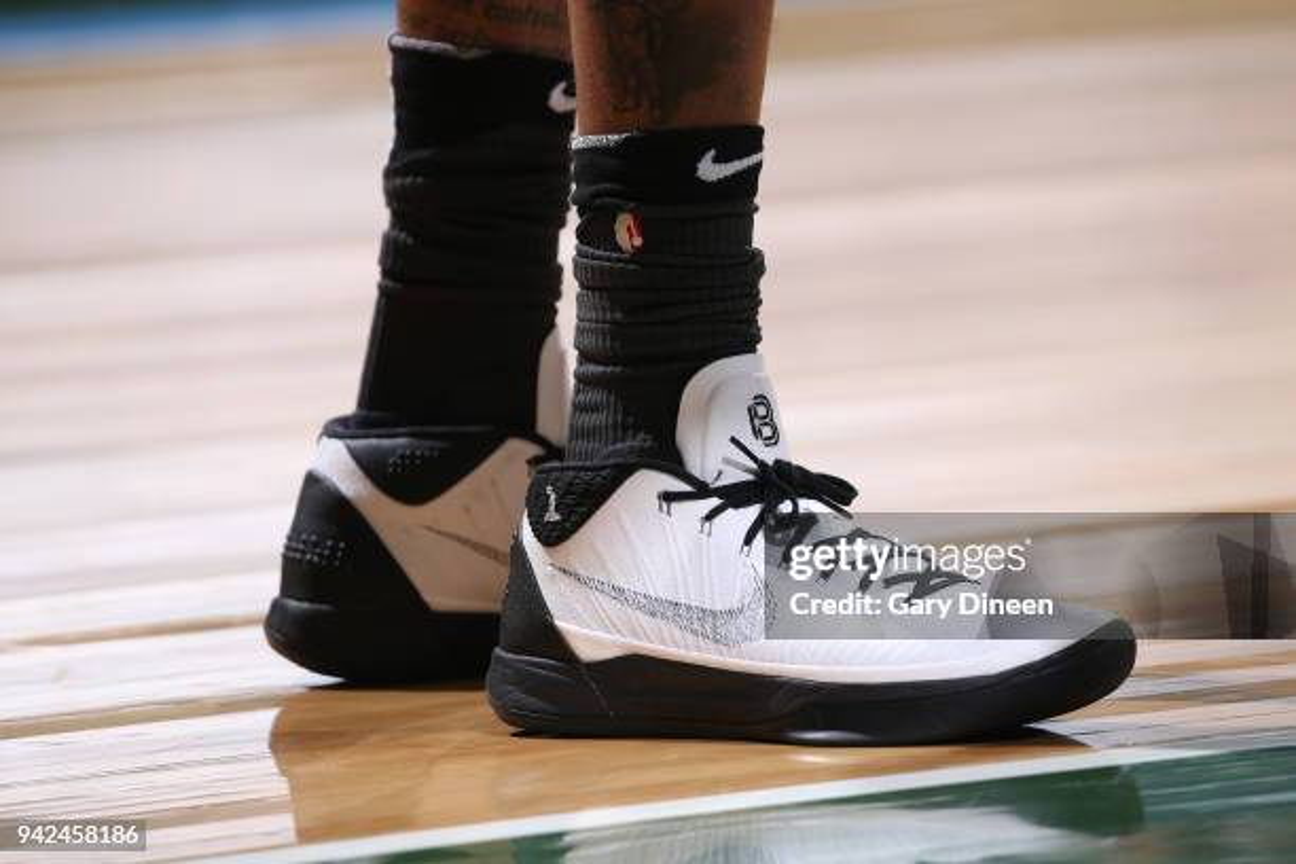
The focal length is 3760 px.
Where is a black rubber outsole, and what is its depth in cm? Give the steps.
Position in the image: (799, 704)
Opposite edges: (494, 704), (1129, 672)
Apparent size = √((1129 − 494)² + (704 − 672)²) = 636 px
Physical size ≈ 30.1 cm
Depth = focal length × physical size ÷ apparent size = 3760 × 30.1 ÷ 636 = 177.9 cm
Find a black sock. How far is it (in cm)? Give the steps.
Position in the image: (469, 236)
Opposite edges: (447, 422), (490, 54)
Apparent size = √((490 − 447)² + (422 − 54)²) = 371 px
Physical size ≈ 19.8 cm
Depth = focal length × physical size ÷ apparent size = 3760 × 19.8 ÷ 371 = 200.7 cm
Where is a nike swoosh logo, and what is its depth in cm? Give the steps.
Position in the image: (687, 613)
Opposite edges: (549, 568), (763, 625)
Apparent size = √((763 − 549)² + (625 − 568)²) = 221 px
Physical size ≈ 10.6 cm
Depth = focal length × physical size ÷ apparent size = 3760 × 10.6 ÷ 221 = 180.3 cm
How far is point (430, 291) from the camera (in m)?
2.003
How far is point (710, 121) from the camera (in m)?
1.809
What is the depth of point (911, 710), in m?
1.749
